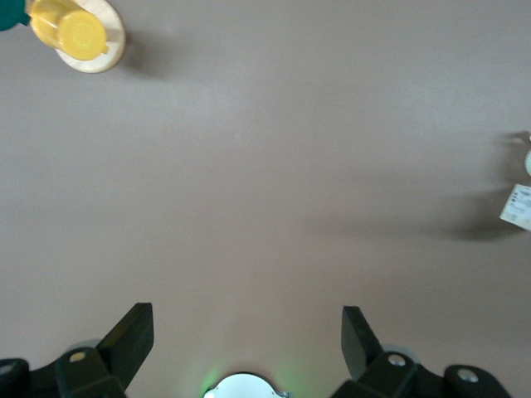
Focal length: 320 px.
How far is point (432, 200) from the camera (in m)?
0.614
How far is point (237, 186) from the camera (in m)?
0.626
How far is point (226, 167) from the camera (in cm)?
61.9
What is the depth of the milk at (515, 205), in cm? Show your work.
Real size ≈ 7.3 cm
Opposite edges: (515, 186), (515, 225)
Size in the image = 225 - 186 = 39 px
Depth = focal length * real size / size in the image = 320 * 7.3 / 39 = 59.9 cm
